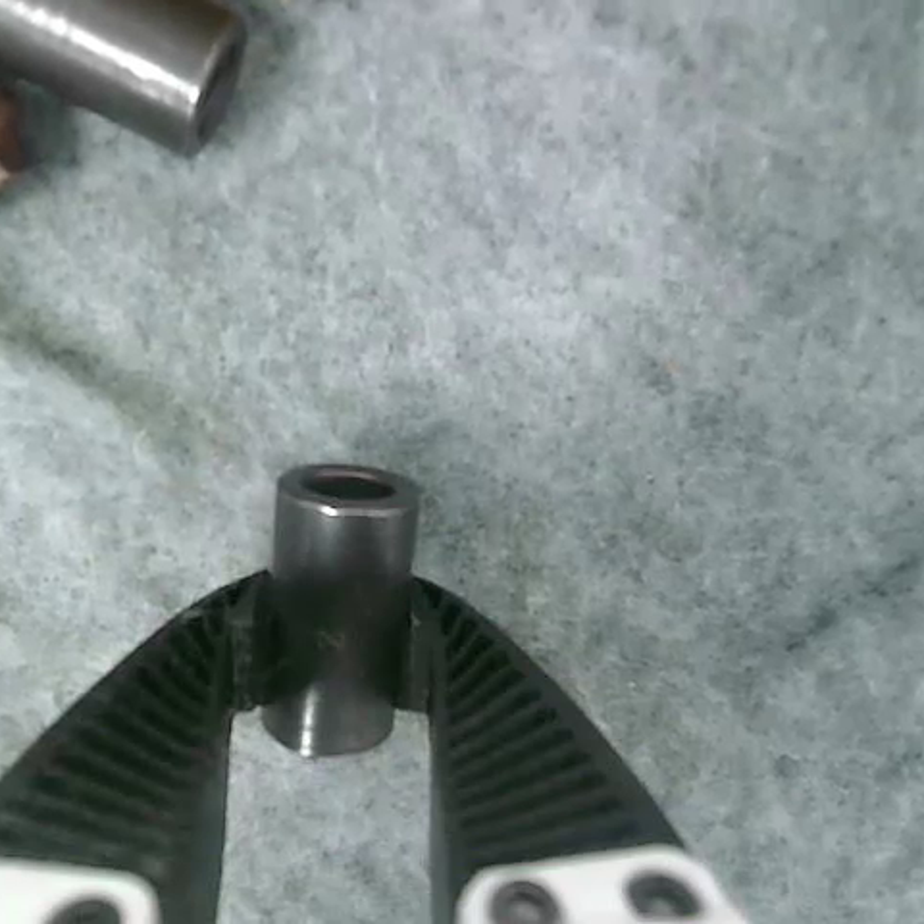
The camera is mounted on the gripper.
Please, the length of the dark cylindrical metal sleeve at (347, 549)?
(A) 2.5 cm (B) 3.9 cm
B
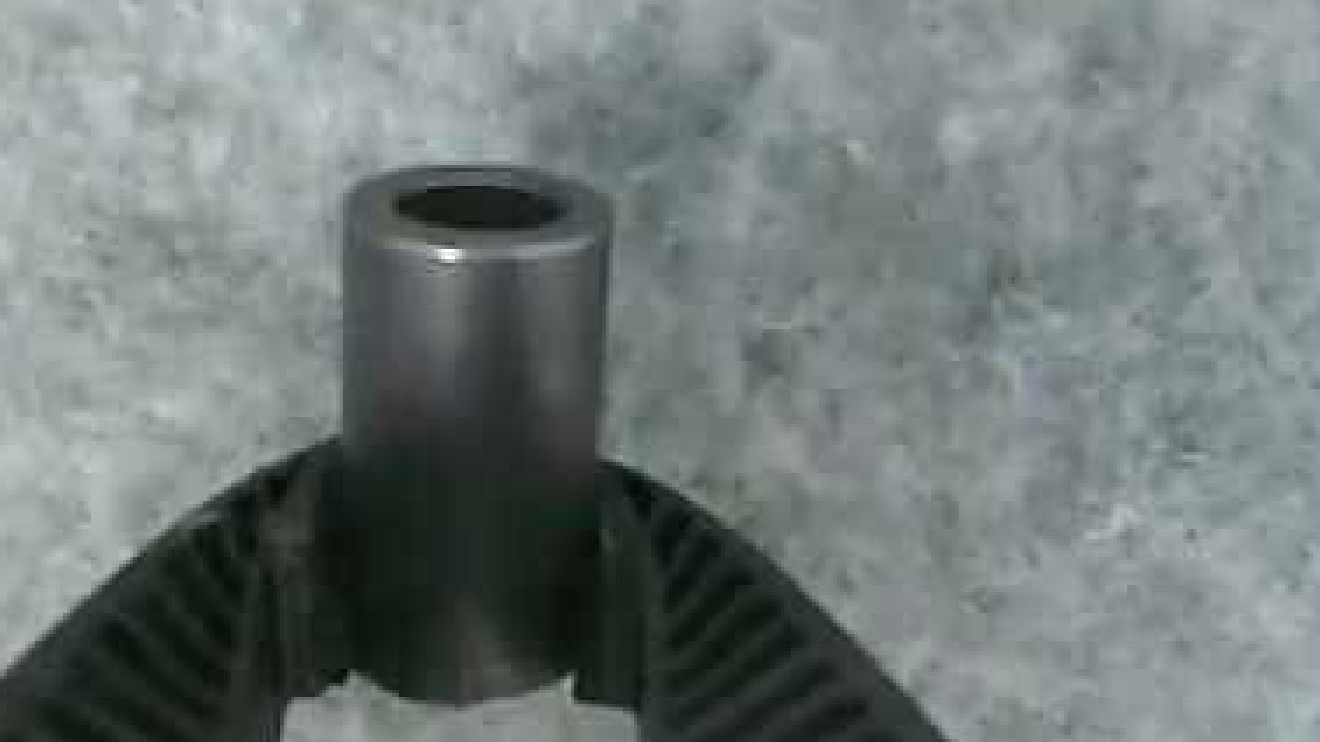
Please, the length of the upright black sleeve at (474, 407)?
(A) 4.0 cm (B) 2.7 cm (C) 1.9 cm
A
